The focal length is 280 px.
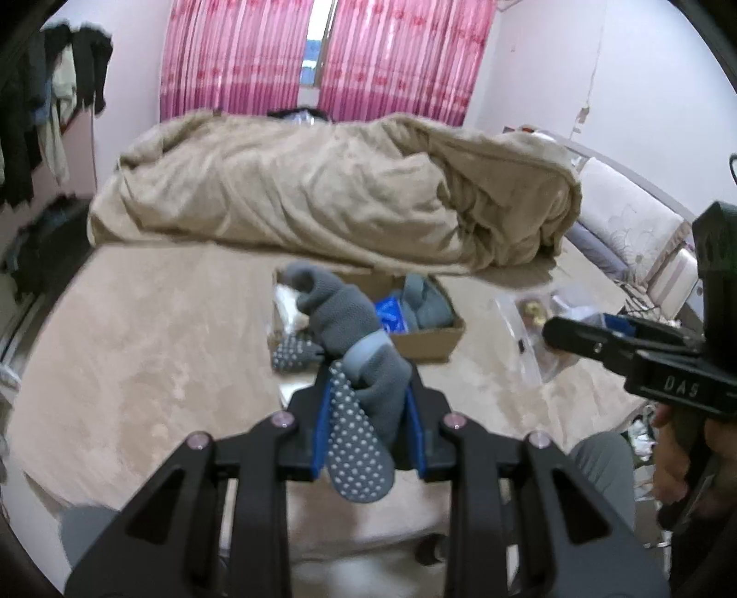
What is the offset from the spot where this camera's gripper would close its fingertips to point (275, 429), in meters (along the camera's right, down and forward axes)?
(-0.027, 0.004, -0.056)

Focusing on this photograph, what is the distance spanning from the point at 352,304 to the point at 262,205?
45.8cm

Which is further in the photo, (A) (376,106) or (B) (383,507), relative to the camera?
(A) (376,106)

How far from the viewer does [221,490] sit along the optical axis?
63mm

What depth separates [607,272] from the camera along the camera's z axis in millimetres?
946

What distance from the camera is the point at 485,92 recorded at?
2226mm

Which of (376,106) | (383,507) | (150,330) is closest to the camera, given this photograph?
(383,507)

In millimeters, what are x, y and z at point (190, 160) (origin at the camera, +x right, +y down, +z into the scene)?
(-364, -285, 455)

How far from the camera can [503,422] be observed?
338 millimetres

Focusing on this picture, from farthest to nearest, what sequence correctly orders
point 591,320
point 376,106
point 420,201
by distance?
point 376,106 → point 420,201 → point 591,320

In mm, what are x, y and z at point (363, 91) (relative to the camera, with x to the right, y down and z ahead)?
(-27, -1941, 2142)

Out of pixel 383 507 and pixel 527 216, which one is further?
pixel 527 216

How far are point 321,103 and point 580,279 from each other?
2492mm

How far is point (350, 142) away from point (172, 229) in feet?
1.563

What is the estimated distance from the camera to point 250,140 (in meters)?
0.550

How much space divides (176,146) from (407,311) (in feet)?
2.126

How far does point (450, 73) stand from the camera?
207.2 centimetres

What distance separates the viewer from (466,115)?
244.8 centimetres

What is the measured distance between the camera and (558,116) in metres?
1.454

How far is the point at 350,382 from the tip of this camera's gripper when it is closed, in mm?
27

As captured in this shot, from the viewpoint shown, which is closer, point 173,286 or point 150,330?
point 150,330

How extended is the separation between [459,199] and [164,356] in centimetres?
62.1

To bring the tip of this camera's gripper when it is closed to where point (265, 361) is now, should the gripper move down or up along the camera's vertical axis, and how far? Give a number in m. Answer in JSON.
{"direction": "down", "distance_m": 0.047}

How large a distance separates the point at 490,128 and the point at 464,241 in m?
2.519

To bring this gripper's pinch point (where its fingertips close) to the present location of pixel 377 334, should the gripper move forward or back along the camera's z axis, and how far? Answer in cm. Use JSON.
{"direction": "back", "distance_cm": 2.2}

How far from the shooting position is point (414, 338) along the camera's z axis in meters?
0.347

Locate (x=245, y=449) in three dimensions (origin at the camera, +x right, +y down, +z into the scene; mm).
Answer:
(-33, 42, 66)
